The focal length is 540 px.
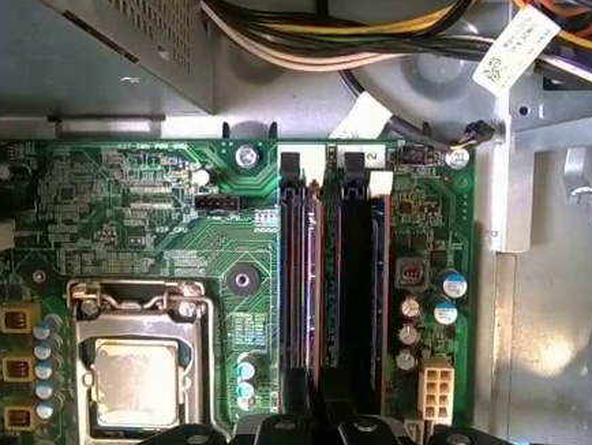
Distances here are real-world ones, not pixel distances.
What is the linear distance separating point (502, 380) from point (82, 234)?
167 millimetres

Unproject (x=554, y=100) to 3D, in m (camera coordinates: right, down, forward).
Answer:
(0.089, -0.042, 0.189)

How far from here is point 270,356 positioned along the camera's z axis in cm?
19.4

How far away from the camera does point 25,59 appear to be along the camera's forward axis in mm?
99

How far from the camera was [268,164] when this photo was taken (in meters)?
0.188

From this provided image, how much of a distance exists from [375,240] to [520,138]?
0.061 meters

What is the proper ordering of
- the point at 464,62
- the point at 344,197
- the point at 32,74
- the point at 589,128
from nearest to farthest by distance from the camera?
the point at 32,74
the point at 589,128
the point at 344,197
the point at 464,62

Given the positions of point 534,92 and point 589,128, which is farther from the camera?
point 534,92

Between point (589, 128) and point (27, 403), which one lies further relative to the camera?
point (27, 403)

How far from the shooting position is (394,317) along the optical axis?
182mm

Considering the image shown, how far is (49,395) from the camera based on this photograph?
0.188 meters

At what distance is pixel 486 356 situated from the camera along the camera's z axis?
0.676 feet

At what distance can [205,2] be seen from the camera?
16.9cm

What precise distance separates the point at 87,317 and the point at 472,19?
170 millimetres

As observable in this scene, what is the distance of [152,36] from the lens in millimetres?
116

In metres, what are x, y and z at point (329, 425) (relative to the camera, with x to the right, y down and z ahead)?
(0.008, 0.046, 0.123)

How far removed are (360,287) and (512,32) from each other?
87 mm

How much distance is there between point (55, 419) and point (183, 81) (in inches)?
5.34

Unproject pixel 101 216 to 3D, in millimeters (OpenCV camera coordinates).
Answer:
(-70, -2, 190)

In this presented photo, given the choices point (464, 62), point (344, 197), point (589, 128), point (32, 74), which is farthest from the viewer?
point (464, 62)

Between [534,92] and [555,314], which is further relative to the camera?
[555,314]

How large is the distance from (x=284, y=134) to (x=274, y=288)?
56 mm

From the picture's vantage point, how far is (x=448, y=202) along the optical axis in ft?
0.620
